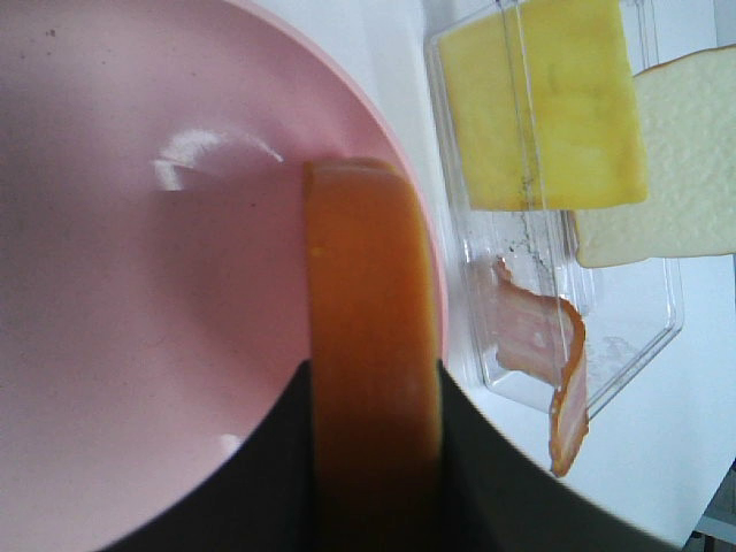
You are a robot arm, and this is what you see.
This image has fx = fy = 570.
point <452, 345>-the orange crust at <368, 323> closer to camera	the orange crust at <368, 323>
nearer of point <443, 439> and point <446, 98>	point <443, 439>
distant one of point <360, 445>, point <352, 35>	point <352, 35>
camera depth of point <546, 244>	9.4 in
